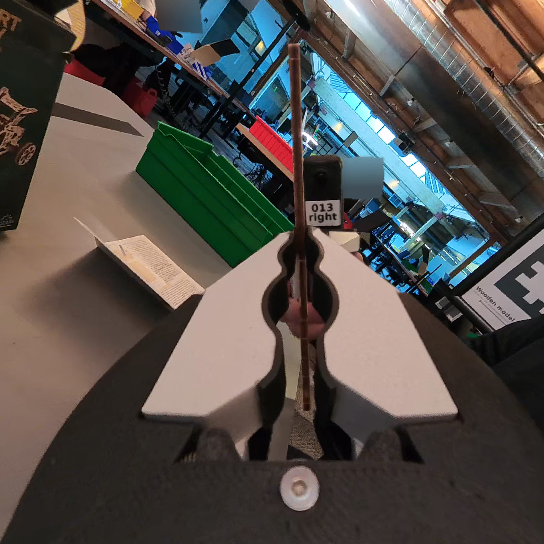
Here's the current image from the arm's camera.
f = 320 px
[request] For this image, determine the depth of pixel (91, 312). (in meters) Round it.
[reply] roughly 0.32 metres
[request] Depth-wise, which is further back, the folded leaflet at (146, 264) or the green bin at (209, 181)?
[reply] the green bin
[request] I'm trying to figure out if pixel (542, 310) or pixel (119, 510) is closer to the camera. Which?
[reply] pixel (119, 510)
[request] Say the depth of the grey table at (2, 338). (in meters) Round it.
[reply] roughly 0.25 metres
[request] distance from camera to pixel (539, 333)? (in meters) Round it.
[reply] roughly 0.38 metres
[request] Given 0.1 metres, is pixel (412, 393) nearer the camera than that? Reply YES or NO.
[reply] YES
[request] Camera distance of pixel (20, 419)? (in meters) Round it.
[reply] roughly 0.22 metres
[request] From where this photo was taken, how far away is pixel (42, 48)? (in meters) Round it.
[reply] roughly 0.25 metres
